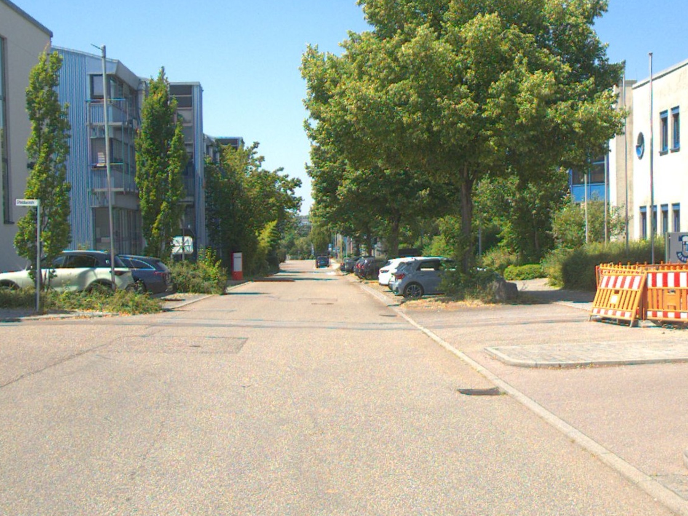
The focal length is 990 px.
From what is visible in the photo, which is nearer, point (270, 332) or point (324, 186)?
point (270, 332)

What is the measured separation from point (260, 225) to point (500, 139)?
146 ft

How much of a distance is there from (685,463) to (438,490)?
1910 mm

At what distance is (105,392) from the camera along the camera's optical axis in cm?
1168

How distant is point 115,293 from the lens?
28.0 m

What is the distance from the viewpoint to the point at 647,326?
62.6 feet

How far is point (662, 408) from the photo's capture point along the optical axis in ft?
32.3

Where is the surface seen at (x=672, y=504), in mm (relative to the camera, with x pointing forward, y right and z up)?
(6214, 2091, -1492)

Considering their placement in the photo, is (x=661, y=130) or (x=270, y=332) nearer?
(x=270, y=332)

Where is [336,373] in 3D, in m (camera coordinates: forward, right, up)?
(13.63, -0.11, -1.51)

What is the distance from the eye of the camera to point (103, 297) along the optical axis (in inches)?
1076

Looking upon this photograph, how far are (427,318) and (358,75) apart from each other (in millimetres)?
8860

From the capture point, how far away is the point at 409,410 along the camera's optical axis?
1039cm

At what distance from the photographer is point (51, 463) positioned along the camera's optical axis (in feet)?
25.1

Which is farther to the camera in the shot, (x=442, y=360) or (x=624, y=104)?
(x=624, y=104)

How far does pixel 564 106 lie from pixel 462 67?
10.2 feet

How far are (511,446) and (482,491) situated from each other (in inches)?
64.2

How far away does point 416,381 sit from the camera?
1276cm

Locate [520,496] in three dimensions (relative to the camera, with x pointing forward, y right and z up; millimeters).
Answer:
(6477, 1159, -1497)

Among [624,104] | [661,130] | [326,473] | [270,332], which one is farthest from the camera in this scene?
[661,130]

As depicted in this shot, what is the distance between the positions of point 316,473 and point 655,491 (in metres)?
2.43

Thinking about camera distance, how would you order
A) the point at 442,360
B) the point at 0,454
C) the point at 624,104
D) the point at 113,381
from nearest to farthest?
the point at 0,454 → the point at 113,381 → the point at 442,360 → the point at 624,104

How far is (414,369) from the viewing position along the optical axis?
14199 mm
